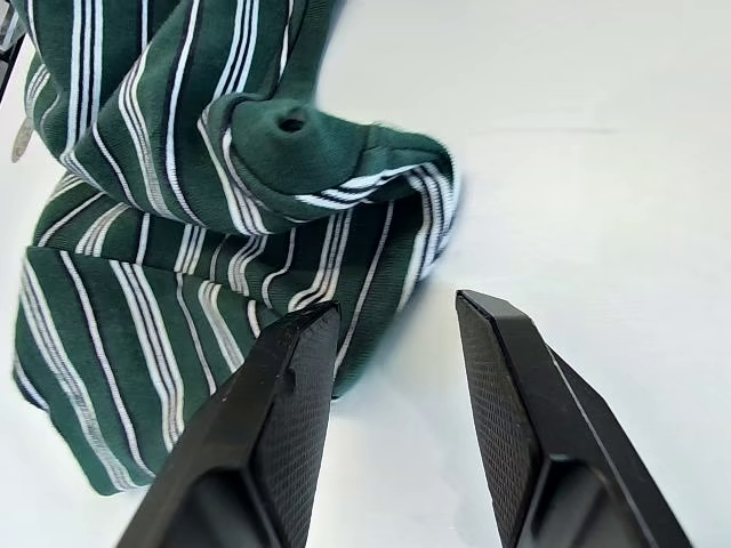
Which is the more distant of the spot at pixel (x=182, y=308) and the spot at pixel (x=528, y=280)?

the spot at pixel (x=182, y=308)

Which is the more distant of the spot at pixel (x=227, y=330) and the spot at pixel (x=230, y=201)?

the spot at pixel (x=227, y=330)

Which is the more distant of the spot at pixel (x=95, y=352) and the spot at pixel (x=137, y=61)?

the spot at pixel (x=95, y=352)

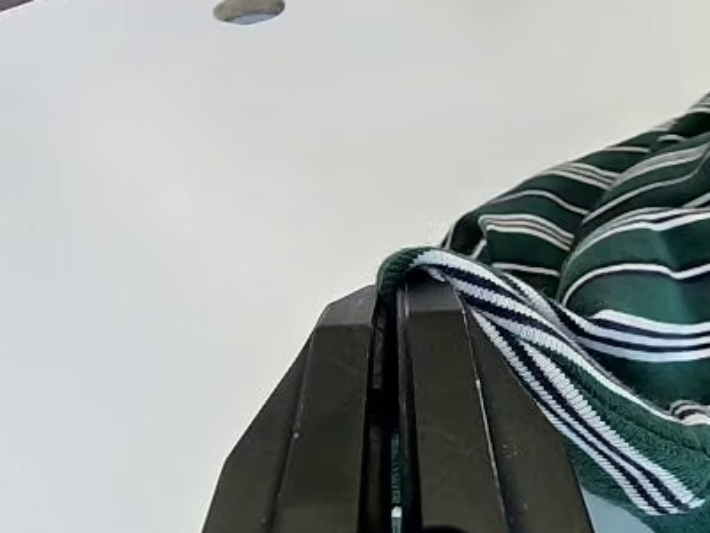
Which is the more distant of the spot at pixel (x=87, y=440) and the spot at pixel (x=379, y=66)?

the spot at pixel (x=379, y=66)

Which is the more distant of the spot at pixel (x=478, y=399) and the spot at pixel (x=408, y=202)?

the spot at pixel (x=408, y=202)

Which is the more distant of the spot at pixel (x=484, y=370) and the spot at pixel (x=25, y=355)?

the spot at pixel (x=25, y=355)

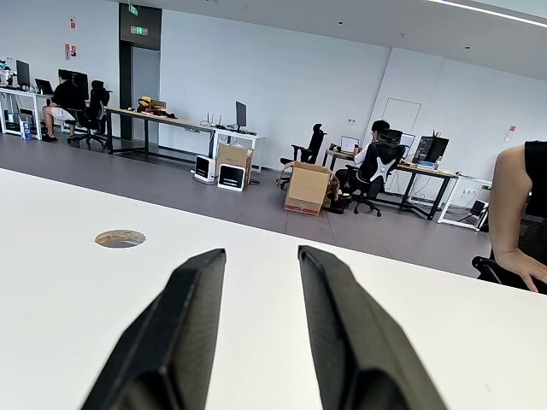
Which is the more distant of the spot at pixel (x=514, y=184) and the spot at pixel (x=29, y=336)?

the spot at pixel (x=514, y=184)

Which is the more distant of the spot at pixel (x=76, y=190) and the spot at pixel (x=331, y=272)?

the spot at pixel (x=76, y=190)

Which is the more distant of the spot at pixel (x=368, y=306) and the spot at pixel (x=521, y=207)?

the spot at pixel (x=521, y=207)

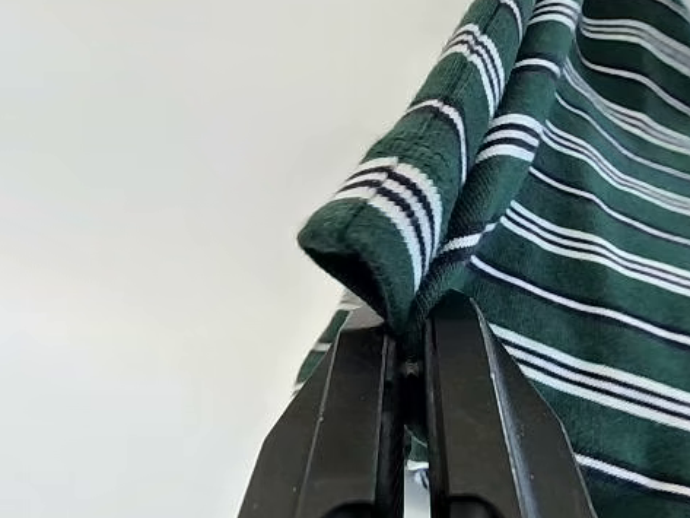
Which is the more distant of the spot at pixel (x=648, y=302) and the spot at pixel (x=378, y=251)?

the spot at pixel (x=648, y=302)

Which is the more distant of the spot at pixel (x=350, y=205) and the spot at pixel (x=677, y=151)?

the spot at pixel (x=677, y=151)

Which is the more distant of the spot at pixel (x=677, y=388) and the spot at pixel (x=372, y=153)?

the spot at pixel (x=677, y=388)

